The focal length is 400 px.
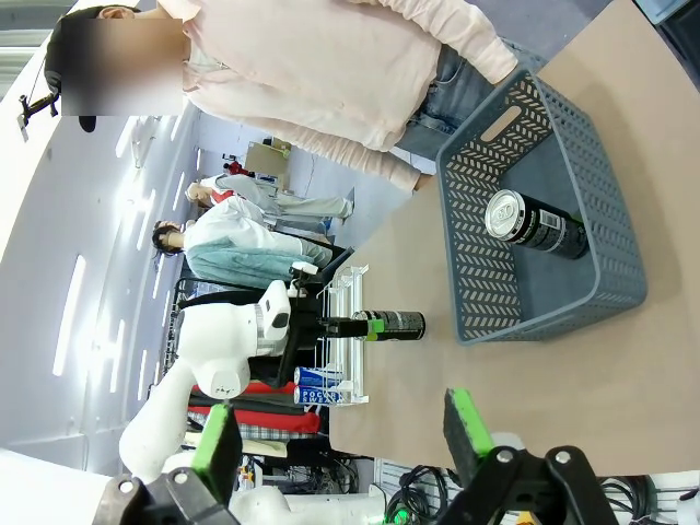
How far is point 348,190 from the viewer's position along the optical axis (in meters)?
3.221

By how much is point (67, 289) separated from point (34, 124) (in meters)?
1.368

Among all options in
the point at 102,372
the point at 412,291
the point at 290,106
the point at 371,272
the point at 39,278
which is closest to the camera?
the point at 290,106

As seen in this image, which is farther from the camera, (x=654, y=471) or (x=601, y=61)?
(x=601, y=61)

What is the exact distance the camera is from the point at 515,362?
538mm

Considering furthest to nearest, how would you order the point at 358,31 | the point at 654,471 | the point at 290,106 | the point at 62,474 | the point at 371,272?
the point at 62,474 → the point at 371,272 → the point at 290,106 → the point at 358,31 → the point at 654,471

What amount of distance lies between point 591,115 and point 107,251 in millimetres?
3822

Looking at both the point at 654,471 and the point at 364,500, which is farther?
the point at 364,500

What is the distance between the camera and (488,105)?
1.578 feet

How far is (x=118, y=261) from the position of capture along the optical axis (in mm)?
3503

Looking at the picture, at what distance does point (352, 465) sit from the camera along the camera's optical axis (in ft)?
7.956

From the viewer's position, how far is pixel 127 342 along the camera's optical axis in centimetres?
381.3

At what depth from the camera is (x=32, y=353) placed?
2118 mm

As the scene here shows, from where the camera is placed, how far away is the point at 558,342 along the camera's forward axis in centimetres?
46.8

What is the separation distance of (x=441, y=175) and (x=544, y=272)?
20.5cm

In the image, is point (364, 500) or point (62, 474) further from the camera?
point (62, 474)

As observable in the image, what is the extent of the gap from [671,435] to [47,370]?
337.1cm

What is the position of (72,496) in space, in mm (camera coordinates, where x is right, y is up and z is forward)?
(-1157, -940, 1157)

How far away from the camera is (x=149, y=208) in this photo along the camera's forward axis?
4086 mm

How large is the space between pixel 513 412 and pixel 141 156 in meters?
4.235

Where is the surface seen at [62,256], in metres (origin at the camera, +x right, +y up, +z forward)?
(-2.212, 0.106, 2.480)

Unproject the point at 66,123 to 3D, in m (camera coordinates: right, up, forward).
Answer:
(-2.057, 1.065, 2.196)

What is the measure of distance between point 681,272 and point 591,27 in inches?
15.22
